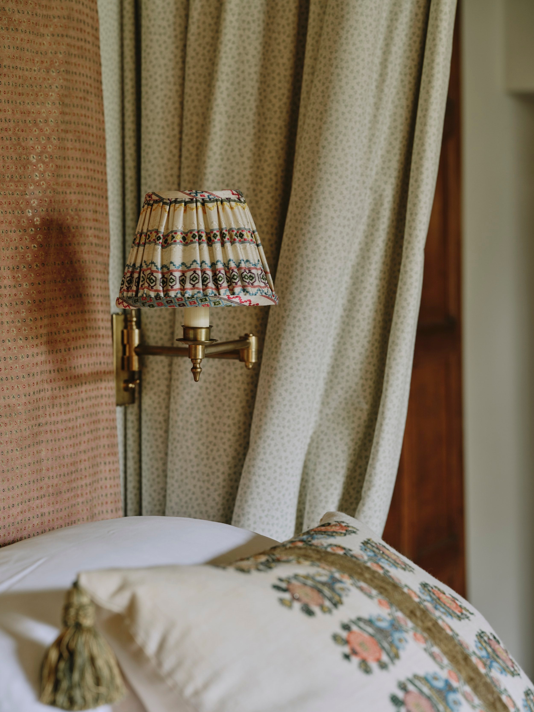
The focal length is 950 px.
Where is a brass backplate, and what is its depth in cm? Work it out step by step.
Pixel: (118, 363)
Opposite edges: (115, 314), (124, 404)
Size in the image = sqrt((124 - 115)**2 + (404 - 314)**2) = 90 px
Physical size ~ 13.0 cm
Depth = focal length * physical size / size in the image = 950 * 13.0 / 90 = 137.2 cm
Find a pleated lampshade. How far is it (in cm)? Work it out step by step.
Pixel: (196, 254)
Opposite edges: (129, 256), (263, 253)
Size in the image = sqrt((263 - 129)**2 + (256 - 253)**2) = 134 px
Physical size ~ 15.4 cm
Depth = focal length * physical size / size in the image = 950 * 15.4 / 134 = 109.2 cm
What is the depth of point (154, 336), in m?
1.38
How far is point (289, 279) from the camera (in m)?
1.26
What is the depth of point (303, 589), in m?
0.88
